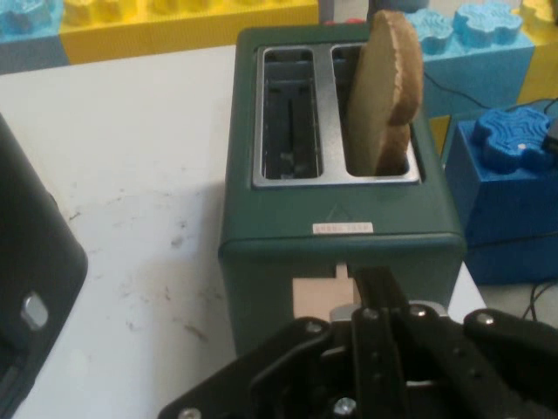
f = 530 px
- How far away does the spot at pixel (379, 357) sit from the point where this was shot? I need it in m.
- 0.114 meters
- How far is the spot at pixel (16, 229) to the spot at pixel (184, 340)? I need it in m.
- 0.144 meters
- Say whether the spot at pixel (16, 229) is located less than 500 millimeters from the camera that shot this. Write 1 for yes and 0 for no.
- 1
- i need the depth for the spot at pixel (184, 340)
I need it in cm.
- 40.4 centimeters
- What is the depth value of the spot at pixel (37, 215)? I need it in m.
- 0.380 meters
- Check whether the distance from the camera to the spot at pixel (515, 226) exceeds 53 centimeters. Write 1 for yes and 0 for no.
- 1
